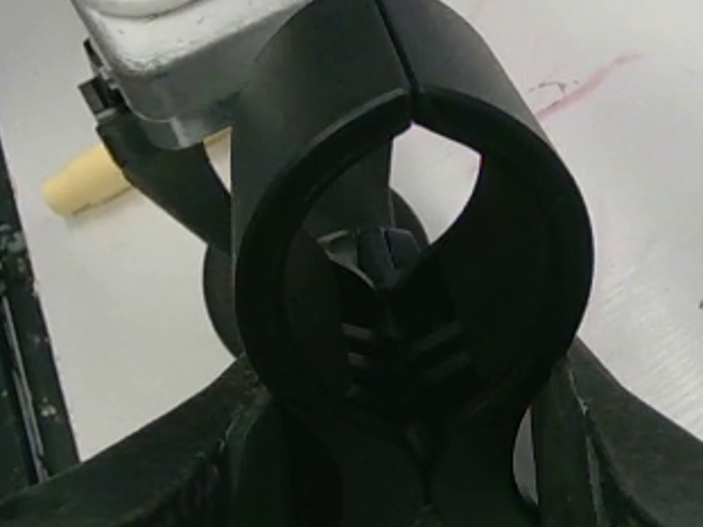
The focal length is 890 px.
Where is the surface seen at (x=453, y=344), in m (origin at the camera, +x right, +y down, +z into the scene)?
(0.014, 0.011, 0.121)

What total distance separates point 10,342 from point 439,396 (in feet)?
1.56

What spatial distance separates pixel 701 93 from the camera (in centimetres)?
43.8

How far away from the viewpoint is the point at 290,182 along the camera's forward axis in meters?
0.10

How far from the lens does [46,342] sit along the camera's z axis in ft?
1.75

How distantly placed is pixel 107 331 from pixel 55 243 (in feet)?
0.26

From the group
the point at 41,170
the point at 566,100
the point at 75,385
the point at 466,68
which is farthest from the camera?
the point at 41,170

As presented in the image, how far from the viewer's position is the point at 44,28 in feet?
2.14

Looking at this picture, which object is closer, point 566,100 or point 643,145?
point 643,145

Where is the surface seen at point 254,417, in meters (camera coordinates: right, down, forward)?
(-0.011, 0.017, 0.102)

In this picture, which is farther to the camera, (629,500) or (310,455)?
(310,455)

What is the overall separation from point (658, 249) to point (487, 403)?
1.081ft

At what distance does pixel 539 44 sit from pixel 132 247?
263 mm

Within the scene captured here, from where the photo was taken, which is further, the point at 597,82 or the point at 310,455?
the point at 597,82

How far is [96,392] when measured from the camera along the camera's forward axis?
0.50m

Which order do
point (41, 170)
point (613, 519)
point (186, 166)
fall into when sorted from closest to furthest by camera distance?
point (613, 519), point (186, 166), point (41, 170)

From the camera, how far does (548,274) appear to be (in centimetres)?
10.5

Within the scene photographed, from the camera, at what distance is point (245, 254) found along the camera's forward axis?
0.329ft

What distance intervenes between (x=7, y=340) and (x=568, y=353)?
48.3 cm

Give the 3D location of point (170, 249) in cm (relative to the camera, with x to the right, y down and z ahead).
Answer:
(-10.2, -0.8, 52.5)

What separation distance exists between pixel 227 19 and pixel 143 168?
0.09 meters

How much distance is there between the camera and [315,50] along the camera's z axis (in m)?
0.11

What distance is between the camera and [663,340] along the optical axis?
1.296 feet
